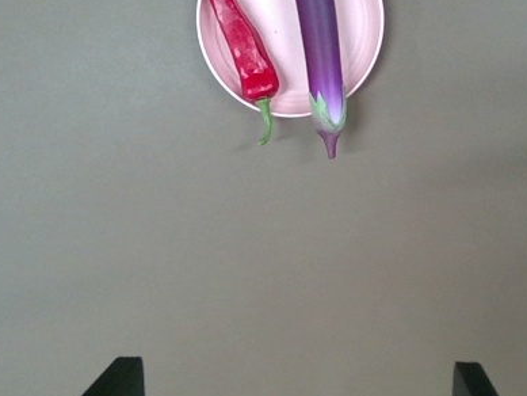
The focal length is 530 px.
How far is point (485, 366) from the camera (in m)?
0.67
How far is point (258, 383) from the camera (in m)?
0.69
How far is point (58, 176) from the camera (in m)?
0.64
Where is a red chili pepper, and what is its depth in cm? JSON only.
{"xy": [260, 83], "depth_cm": 55.3}
